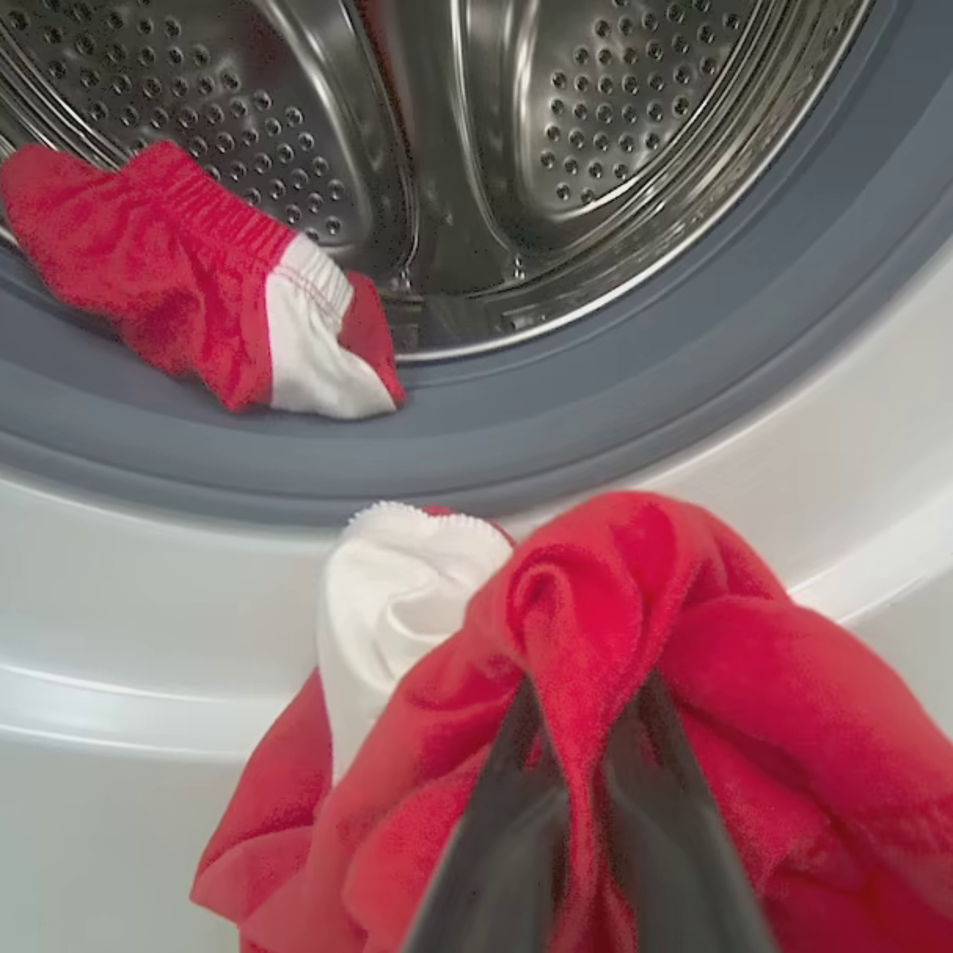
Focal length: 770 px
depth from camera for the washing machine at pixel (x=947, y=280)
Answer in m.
I'd say 0.199 metres.
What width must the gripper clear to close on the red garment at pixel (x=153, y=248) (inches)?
2.0 inches
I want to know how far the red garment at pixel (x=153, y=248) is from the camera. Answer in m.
The depth is 0.204 metres.
